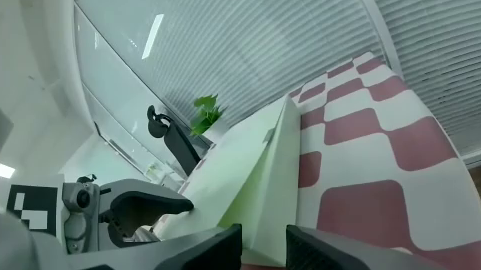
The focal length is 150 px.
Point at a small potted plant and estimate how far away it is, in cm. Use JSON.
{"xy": [208, 125], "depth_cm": 58.2}
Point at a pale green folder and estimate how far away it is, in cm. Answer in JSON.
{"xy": [245, 183], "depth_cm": 15.5}
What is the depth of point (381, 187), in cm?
12.3
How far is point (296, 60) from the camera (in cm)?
48.5
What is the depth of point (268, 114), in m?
0.292
